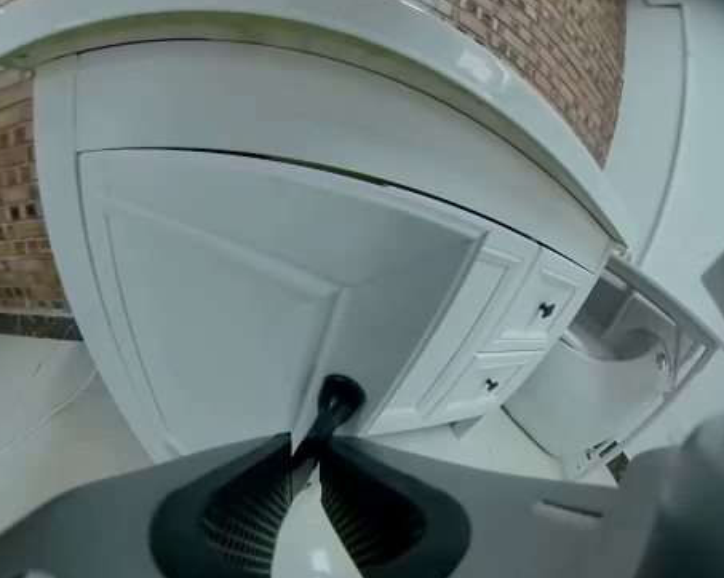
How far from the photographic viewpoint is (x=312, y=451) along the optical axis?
90mm

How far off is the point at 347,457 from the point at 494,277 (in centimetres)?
36.4

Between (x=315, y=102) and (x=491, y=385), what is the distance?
2.083 feet

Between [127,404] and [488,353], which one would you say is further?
[488,353]

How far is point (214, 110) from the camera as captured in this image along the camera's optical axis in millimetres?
149

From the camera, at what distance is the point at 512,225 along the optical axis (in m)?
0.32

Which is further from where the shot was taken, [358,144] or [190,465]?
[358,144]

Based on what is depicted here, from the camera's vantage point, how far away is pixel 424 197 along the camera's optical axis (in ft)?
0.85

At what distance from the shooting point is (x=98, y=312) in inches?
6.70

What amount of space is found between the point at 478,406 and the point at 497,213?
548 mm

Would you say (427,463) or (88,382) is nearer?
(427,463)

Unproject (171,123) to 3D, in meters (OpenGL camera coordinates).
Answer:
(-0.141, 0.140, -0.139)

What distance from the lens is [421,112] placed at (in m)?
0.21

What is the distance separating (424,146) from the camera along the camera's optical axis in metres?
0.23

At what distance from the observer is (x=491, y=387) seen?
0.54 metres

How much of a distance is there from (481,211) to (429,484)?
0.31 m

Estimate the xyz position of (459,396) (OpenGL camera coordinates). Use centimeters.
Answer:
(23.9, -24.6, -53.6)

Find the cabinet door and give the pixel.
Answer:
[227, 277]
